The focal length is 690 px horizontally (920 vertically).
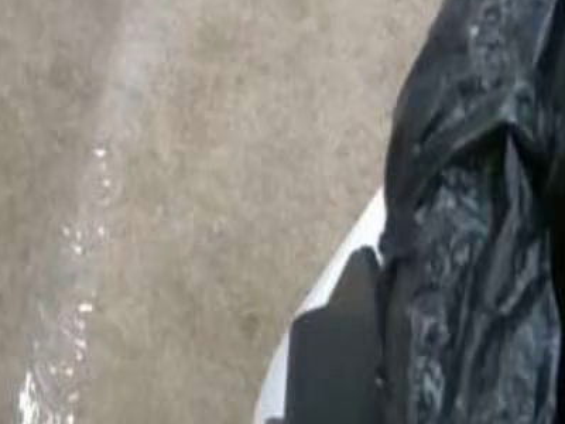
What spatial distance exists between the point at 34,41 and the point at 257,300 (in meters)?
0.285

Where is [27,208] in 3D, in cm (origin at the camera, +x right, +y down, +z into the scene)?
(-20.0, -0.1, 56.3)

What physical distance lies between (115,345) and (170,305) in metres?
0.047

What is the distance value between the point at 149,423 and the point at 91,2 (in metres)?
0.340

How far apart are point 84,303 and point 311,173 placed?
0.686ft

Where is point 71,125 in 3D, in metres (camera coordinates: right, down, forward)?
(-0.178, -0.054, 0.609)

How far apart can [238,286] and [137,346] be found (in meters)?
0.086

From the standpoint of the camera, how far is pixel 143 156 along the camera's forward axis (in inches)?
23.72

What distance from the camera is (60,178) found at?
22.87 inches

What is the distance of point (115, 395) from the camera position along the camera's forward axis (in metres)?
0.493

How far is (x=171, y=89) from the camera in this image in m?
0.643

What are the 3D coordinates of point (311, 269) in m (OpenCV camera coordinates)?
(0.025, 0.036, 0.566)

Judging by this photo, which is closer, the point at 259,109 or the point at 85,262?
the point at 85,262

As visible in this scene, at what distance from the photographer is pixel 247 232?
57.4 centimetres

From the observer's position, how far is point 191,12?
2.287 ft

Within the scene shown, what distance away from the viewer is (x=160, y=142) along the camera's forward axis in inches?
24.08

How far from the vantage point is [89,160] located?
594mm

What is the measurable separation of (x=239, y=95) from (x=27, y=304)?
0.236 m

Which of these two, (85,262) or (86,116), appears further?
(86,116)

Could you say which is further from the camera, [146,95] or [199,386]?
[146,95]

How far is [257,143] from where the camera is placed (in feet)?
2.048
